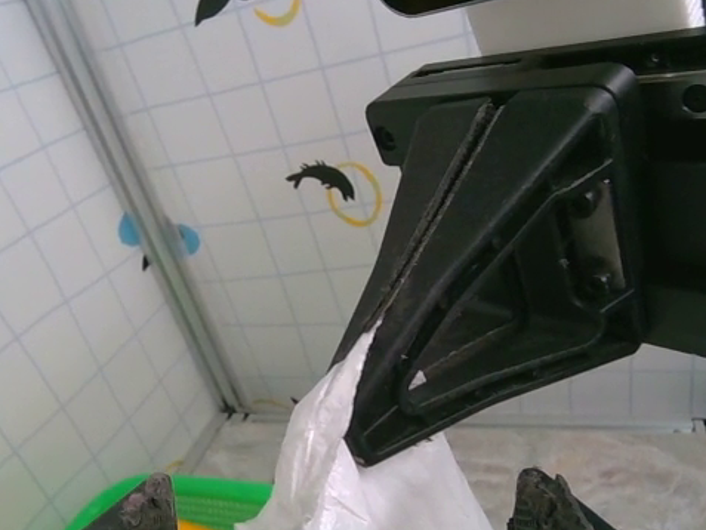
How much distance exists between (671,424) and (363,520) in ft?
2.262

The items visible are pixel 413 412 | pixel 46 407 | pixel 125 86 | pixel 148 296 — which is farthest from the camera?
pixel 148 296

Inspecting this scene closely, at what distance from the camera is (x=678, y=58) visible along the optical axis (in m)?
0.118

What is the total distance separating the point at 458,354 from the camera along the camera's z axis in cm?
13.3

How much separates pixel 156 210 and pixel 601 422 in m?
0.631

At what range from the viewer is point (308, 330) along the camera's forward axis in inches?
32.13

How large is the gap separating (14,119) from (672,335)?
0.678 m

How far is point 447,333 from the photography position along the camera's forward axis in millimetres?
140

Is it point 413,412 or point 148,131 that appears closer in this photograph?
point 413,412

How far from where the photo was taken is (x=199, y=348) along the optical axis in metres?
0.859

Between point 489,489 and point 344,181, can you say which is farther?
point 344,181

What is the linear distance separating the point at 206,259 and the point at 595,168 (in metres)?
0.735

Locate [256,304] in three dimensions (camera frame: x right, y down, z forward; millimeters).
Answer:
(-137, 56, 819)

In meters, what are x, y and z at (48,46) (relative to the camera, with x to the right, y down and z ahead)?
(-0.351, -0.250, 0.669)

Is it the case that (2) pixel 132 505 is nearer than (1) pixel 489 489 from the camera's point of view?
Yes

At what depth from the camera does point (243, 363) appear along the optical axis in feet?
2.907

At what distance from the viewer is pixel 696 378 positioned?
679 millimetres

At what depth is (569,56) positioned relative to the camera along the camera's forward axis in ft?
0.431

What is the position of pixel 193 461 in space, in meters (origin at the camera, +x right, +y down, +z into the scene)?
(-0.228, 0.279, 0.802)

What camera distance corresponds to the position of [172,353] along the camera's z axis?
0.821m

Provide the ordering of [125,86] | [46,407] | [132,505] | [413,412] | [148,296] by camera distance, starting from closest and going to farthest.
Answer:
[132,505] → [413,412] → [46,407] → [125,86] → [148,296]

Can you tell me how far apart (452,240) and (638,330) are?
0.055 metres

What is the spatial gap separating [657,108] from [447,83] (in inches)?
1.91
